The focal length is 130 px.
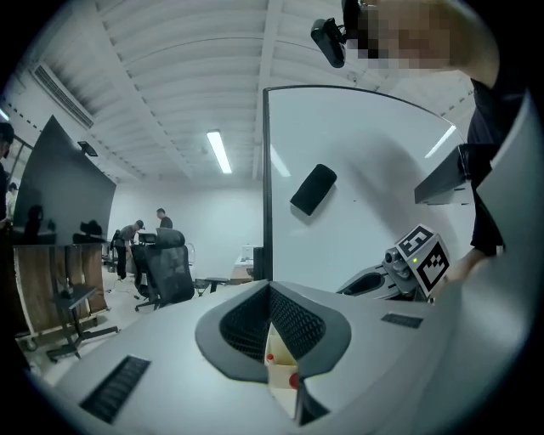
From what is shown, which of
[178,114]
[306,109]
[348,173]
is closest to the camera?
[348,173]

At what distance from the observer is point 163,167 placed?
2809 millimetres

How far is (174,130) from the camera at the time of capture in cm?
172.9

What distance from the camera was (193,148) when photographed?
7.518 ft

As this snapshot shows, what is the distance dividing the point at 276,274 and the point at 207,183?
3534 millimetres

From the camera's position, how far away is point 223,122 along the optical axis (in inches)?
69.19

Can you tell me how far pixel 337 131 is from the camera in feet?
0.998

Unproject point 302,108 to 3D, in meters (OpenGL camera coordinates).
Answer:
(0.105, 0.346, -0.339)

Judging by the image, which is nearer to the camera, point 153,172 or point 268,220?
point 268,220

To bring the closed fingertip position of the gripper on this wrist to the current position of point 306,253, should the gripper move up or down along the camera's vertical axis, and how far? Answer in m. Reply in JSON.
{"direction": "down", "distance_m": 0.029}

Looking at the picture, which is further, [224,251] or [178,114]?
[224,251]

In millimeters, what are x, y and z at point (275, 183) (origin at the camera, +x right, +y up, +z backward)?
(14, 74, -300)

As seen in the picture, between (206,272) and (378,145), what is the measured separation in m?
3.476

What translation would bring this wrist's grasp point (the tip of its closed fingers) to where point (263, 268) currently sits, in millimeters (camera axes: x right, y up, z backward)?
(-21, -62, -156)

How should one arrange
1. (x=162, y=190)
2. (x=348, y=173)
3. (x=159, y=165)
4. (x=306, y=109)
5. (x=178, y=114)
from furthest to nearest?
(x=162, y=190), (x=159, y=165), (x=178, y=114), (x=306, y=109), (x=348, y=173)

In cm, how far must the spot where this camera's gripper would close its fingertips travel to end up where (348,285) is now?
17.9

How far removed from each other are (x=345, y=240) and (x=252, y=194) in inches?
124.95

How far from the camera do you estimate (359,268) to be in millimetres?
237

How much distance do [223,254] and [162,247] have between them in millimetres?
2141

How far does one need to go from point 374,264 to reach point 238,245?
118.46 inches

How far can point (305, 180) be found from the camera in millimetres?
257

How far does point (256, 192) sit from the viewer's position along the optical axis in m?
3.335

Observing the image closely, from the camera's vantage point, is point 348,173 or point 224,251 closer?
point 348,173

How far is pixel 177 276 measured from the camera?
3.109ft

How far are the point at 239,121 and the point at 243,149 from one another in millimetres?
739

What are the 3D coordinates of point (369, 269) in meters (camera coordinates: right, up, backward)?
(0.193, -0.107, -0.202)

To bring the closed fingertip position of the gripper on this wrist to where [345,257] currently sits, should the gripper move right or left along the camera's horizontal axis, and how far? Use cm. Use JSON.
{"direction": "right", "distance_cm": 15.6}
